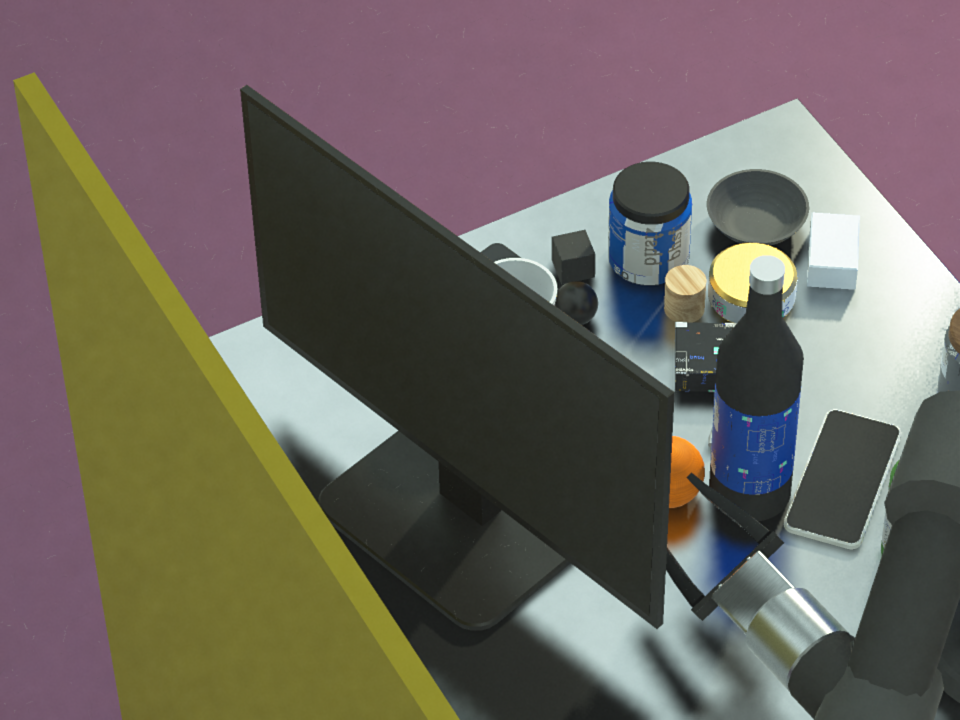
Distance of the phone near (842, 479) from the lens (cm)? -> It's 296 cm away.
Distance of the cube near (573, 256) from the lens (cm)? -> It's 312 cm away.
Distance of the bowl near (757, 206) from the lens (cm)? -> It's 320 cm away.
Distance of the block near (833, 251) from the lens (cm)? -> It's 312 cm away.
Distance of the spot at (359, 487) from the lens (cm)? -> It's 296 cm away.
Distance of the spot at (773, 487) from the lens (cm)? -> It's 291 cm away.
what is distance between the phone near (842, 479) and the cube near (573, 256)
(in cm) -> Somewhere around 36 cm.
